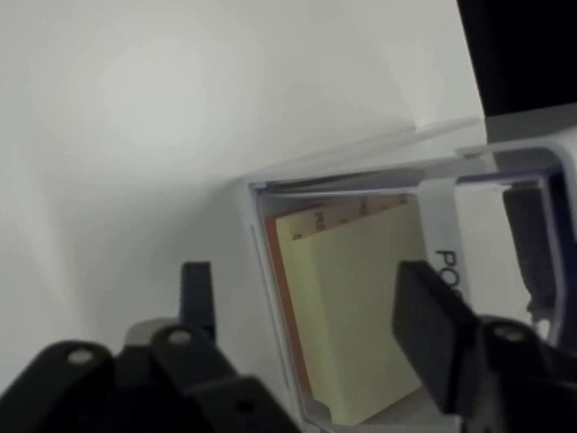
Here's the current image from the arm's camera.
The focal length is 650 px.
Query: Estimate depth: the spot at pixel x=156, y=7. I need it in cm.
Result: 24.0 cm
Query: Estimate depth: the spot at pixel x=58, y=81. I need it in cm.
Result: 21.6 cm
Query: Estimate depth: the spot at pixel x=63, y=193. I need it in cm.
Result: 21.6 cm
Query: Estimate depth: the spot at pixel x=376, y=298. I need it in cm.
Result: 24.7 cm
Query: Estimate depth: the spot at pixel x=34, y=243. I need it in cm.
Result: 21.0 cm
